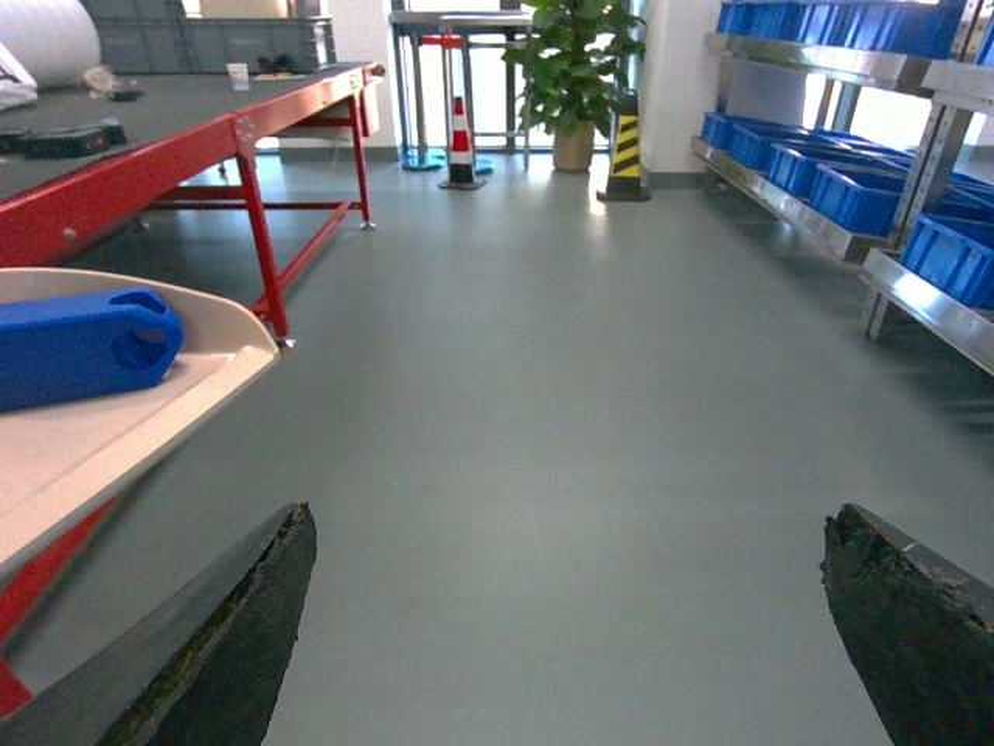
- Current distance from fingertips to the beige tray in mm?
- ~272 mm
